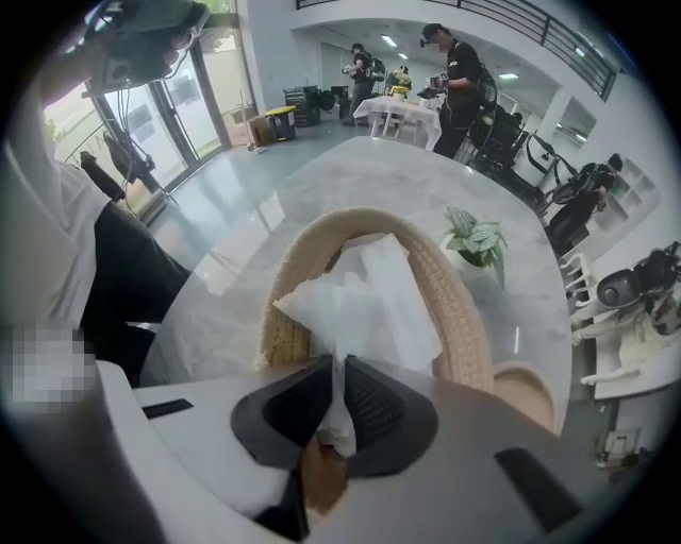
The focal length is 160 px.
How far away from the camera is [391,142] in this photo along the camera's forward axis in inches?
14.75

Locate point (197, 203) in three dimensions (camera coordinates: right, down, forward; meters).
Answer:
(-1.633, -0.819, 1.371)

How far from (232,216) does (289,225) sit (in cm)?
148.6

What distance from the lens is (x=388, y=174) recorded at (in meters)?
0.287

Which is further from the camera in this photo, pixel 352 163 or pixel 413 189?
pixel 352 163

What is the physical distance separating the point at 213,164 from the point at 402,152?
2971 millimetres

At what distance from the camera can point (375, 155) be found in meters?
0.327

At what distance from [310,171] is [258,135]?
267.4 cm

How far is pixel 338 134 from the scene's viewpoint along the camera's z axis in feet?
7.320

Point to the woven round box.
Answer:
(459, 308)

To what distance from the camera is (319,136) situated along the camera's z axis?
7.107 ft

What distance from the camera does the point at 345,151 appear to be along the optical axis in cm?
33.6

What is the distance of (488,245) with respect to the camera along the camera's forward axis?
0.379 feet

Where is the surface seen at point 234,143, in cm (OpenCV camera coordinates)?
(-174.2, -215.9, 189.8)

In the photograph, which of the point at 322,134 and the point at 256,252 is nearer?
the point at 256,252

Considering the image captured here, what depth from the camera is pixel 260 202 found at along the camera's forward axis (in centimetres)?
24.9

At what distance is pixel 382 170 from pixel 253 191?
5.414ft

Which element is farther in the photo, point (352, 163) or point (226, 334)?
point (352, 163)

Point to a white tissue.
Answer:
(362,304)
